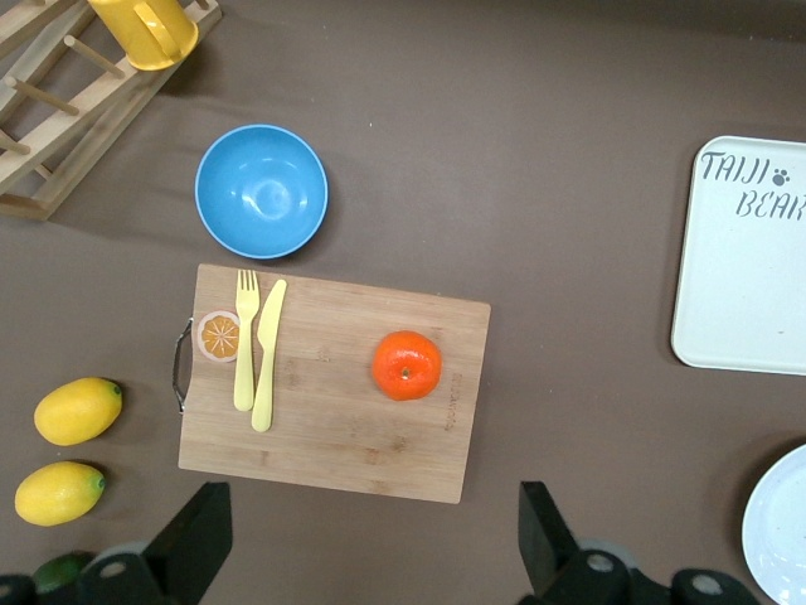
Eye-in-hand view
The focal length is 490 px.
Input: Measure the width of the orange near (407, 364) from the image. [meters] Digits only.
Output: 0.072
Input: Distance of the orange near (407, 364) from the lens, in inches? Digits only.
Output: 19.6
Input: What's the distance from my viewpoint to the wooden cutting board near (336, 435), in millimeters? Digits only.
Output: 562
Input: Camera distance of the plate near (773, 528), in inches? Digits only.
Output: 23.2
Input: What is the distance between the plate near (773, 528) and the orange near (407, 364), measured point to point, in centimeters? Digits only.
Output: 50.2
